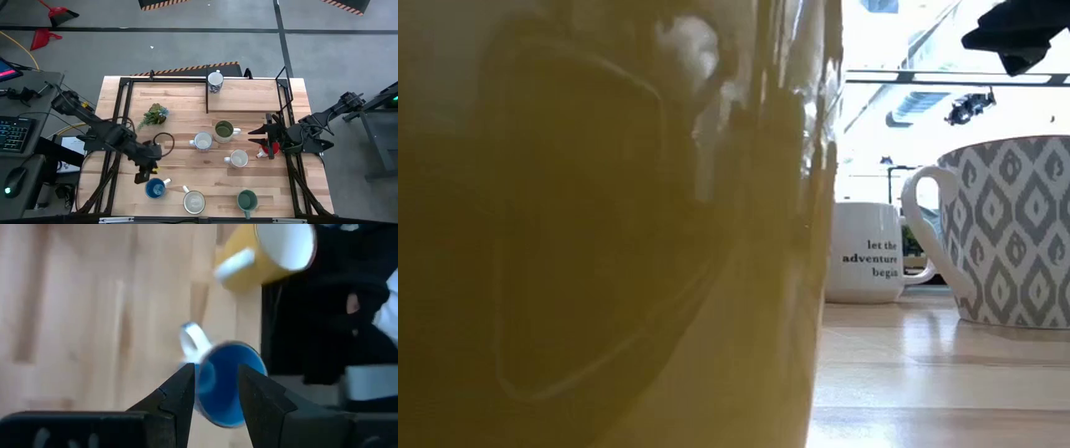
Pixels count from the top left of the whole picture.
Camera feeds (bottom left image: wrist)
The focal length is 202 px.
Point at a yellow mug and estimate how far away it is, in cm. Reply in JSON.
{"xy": [264, 255], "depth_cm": 21.7}
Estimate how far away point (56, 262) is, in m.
0.24
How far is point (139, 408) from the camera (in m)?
0.06
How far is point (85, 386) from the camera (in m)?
0.24
